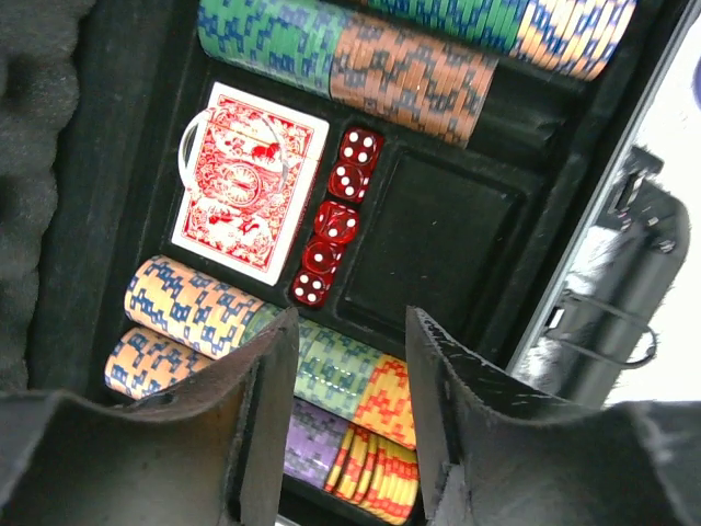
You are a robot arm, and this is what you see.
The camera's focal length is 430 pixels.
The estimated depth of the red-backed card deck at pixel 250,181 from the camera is 8.7 inches.
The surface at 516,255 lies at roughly 7.7 inches from the camera.
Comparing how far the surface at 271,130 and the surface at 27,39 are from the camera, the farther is the surface at 271,130.
